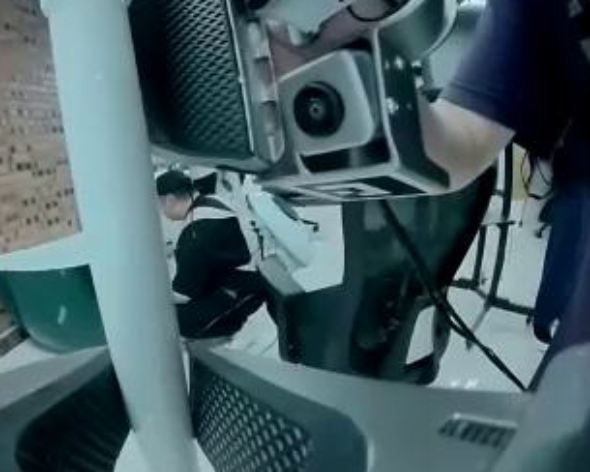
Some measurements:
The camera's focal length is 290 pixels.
<question>Under 100 cm from the camera, the point at (380, 269)?</question>
<answer>yes</answer>
<question>Under 69 cm from the camera, the point at (242, 236)?</question>
<answer>no</answer>
<question>Under 30 cm from the camera, the point at (180, 93)?</question>
<answer>yes</answer>
<question>Under 90 cm from the camera, the point at (33, 18)?</question>
<answer>no</answer>
<question>Under 70 cm from the camera, the point at (31, 82)?</question>
<answer>no</answer>
<question>Under 200 cm from the camera, the point at (341, 358)?</question>
<answer>yes</answer>
<question>What's the depth to the point at (364, 66)? (in centimetres) Round it.</question>
<answer>11 cm</answer>
